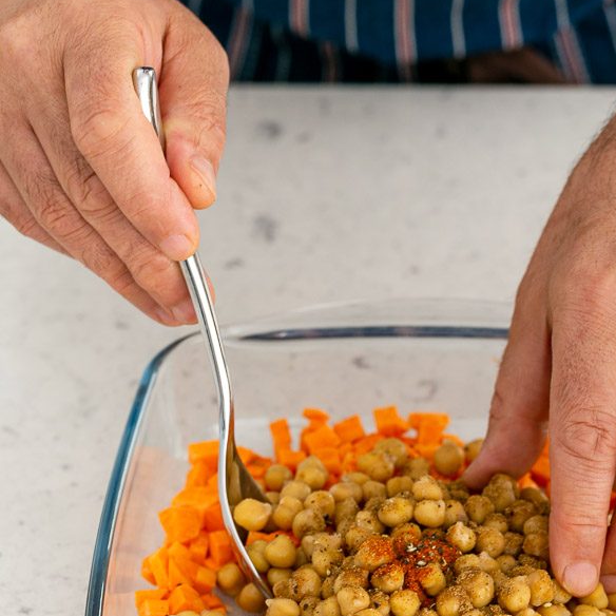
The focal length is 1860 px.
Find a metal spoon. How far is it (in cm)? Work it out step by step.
Location: (208, 320)
Edges: (145, 66), (267, 594)
Apparent span = √((267 − 145)² + (594 − 66)²) = 542 px
Physical span ≈ 19.2 cm
Depth = focal length × physical span / apparent span = 1860 × 19.2 / 542 = 65.9 cm
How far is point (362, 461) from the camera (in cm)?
70.8
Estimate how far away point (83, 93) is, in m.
0.598
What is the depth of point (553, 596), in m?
0.636
